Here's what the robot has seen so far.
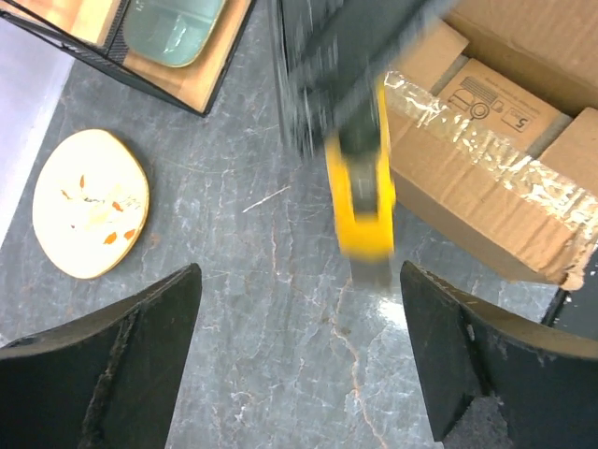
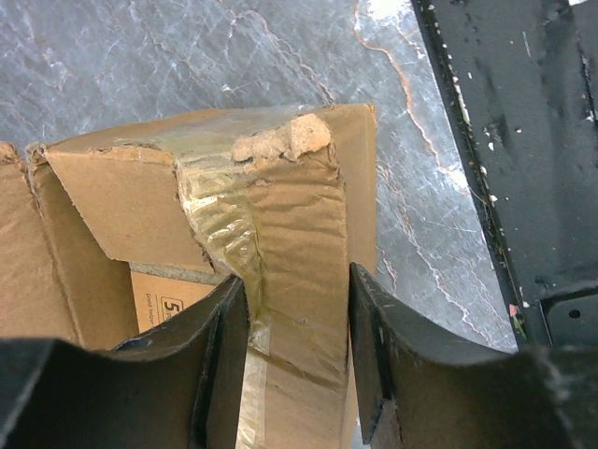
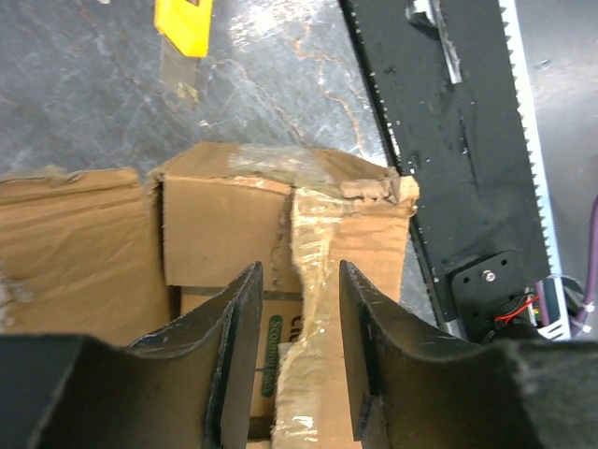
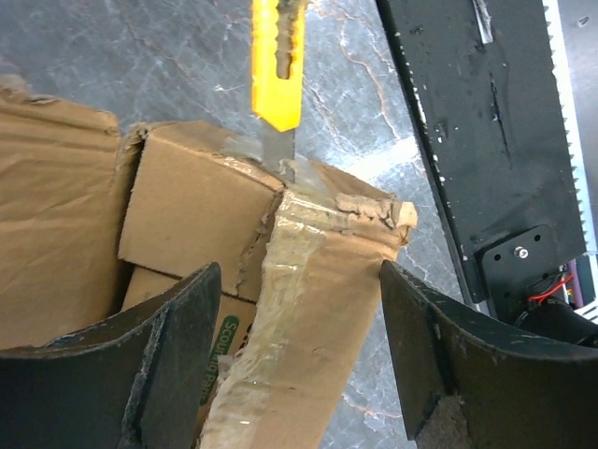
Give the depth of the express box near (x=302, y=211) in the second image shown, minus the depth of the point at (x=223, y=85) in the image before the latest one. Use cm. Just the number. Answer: -14.7
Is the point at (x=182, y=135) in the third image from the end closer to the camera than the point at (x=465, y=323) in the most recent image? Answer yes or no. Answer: No
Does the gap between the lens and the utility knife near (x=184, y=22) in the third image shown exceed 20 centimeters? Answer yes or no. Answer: No
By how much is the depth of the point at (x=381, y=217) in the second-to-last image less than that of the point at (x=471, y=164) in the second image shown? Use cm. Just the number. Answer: 5.9
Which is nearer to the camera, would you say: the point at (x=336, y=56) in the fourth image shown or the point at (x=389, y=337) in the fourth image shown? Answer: point at (x=389, y=337) in the fourth image shown
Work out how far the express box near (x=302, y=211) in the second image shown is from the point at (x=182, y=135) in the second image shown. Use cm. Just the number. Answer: 5.6
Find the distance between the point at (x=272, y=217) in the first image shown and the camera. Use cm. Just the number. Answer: 43.7
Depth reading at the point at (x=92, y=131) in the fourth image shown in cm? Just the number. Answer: 11.1
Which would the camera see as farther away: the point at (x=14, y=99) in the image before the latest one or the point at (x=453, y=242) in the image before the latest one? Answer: point at (x=453, y=242) in the image before the latest one
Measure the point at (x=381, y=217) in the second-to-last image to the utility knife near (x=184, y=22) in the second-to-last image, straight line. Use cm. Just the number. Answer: 10.9
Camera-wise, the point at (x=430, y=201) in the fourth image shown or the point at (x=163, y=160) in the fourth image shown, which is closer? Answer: point at (x=163, y=160) in the fourth image shown
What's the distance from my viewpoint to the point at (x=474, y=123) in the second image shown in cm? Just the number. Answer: 21.2
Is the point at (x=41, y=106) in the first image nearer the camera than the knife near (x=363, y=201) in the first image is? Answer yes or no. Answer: No
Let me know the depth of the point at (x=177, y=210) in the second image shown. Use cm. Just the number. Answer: 13.1
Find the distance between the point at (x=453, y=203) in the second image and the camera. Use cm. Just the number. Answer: 23.0
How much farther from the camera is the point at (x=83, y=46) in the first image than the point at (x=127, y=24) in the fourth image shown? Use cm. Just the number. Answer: 9.3
